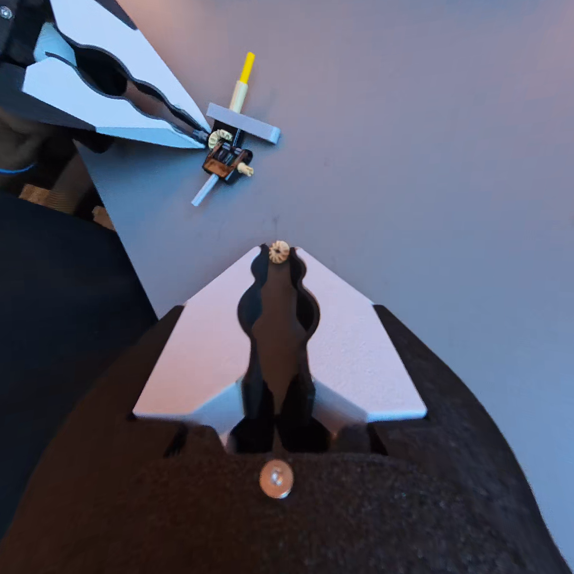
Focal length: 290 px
Operator: how far apart the loose tan bevel gear seen at [279, 251] and pixel [335, 282]
A. 57 mm
B. 163 mm
C. 96 mm
Robot: A
Operator: Depth of the loose tan bevel gear seen at [279, 251] from the viewer?
A. 156 mm
B. 223 mm
Robot: A
Operator: How far is it from pixel [106, 224] over to pixel [447, 203]?
A. 614 mm
B. 384 mm
C. 240 mm
D. 150 mm
Robot: B
Operator: What is the distance between the camera and pixel [420, 219]?
A. 126 mm
B. 75 mm
Robot: A
Operator: depth from camera for pixel [335, 282]
A. 235 mm
B. 107 mm
Robot: B
Operator: Checking: how far is pixel [447, 203] from my camera right now?
A. 78 mm
B. 189 mm
C. 50 mm
D. 121 mm
Robot: D
Operator: Under 480 mm from the camera, pixel [171, 262]?
A. Yes
B. No
Robot: A
